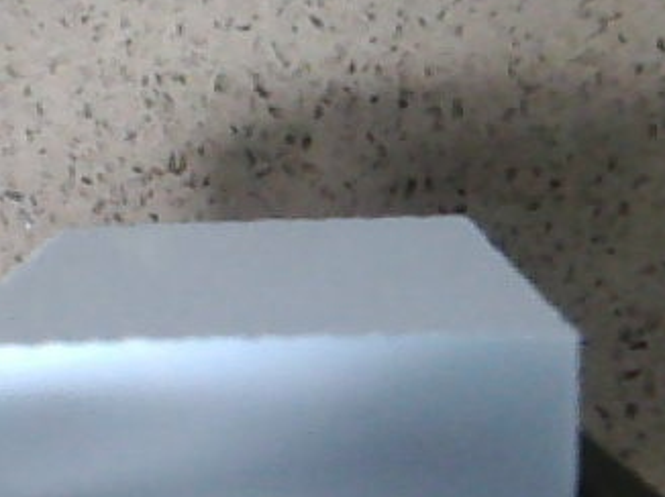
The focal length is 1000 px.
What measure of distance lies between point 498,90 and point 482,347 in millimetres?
89

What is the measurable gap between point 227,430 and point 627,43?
0.354 feet

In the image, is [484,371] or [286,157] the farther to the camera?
[286,157]

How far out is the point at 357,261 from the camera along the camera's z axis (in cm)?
11.8

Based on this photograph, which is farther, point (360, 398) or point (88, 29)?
point (88, 29)

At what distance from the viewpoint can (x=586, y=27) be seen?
168 mm

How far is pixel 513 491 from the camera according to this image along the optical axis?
9.2 centimetres

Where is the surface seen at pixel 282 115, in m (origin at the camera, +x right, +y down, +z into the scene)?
(-0.009, -0.024, 0.176)

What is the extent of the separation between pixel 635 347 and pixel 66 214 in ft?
0.336

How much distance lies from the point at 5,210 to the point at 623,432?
0.382 ft

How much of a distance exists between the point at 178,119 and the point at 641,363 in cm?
8.9

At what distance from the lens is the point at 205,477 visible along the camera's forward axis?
91 mm

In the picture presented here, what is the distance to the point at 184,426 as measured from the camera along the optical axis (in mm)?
91

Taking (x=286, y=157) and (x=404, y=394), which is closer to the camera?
(x=404, y=394)

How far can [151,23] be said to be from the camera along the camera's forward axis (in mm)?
178

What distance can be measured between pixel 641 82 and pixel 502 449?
0.313 ft

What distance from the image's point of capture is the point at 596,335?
173mm

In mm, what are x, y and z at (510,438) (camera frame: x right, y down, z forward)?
(16, 17, 91)

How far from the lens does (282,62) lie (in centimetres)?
17.5

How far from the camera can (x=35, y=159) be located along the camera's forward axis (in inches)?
7.21

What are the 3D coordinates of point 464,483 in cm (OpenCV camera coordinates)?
(1.2, 2.1, 9.2)
